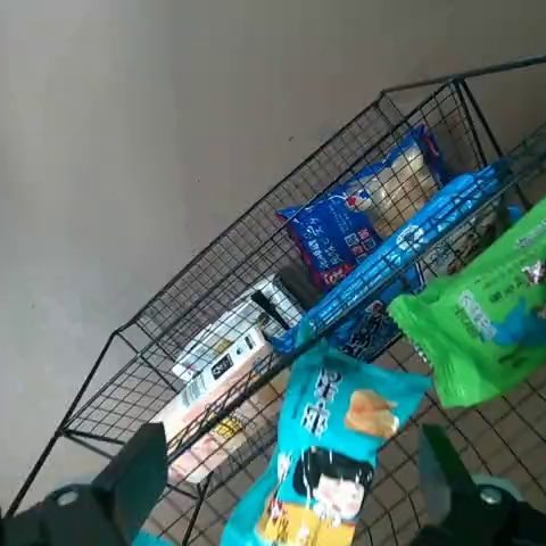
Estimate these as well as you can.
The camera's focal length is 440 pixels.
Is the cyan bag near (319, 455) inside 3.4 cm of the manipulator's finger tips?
yep
